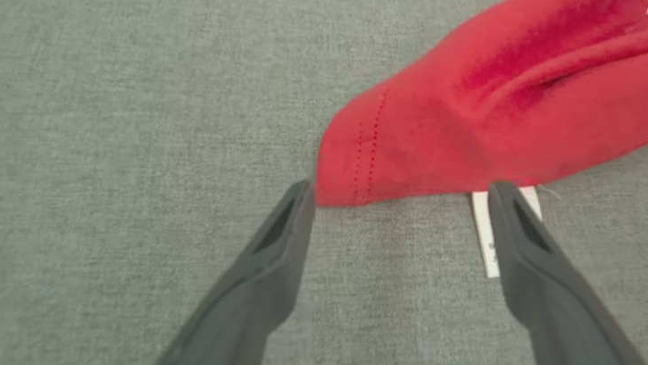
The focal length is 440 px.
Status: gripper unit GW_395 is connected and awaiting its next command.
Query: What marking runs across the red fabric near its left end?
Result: Dotted lines of stitching
Query: I want to know how far the red shirt at <541, 81> is from the point at <431, 316>. (Unit: cm) Format: JSON
Result: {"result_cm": 8.9}
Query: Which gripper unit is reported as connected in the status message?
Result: The connected gripper unit is GW_395.
Query: Less than 8 centimetres between the lens and the point at <428, 182>? Format: JSON
Result: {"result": false}
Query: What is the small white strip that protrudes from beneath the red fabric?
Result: It appears to be a label attached to the fabric.
Query: I want to know how far the point at <431, 316> is from the camera. (Unit: cm) Format: JSON
Result: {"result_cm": 13.7}
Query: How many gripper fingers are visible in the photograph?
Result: Two gripper fingers
Query: The red shirt at <541, 81> — depth in cm? Format: JSON
Result: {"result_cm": 14.2}
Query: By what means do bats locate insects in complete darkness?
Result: Many bats locate insects through echolocation, emitting calls and listening for the returning echoes.
